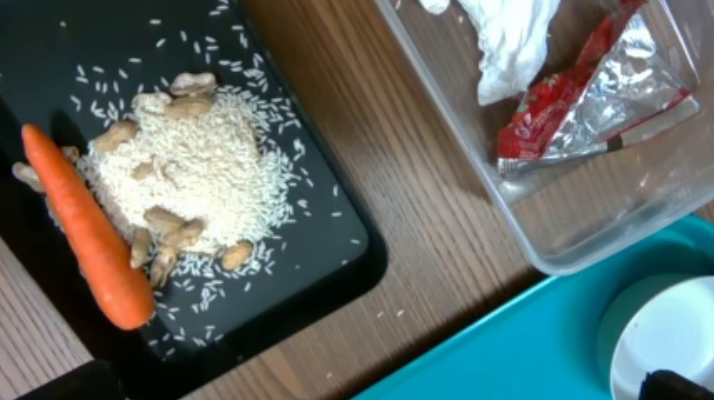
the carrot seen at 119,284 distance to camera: 324 millimeters
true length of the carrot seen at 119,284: 128 millimeters
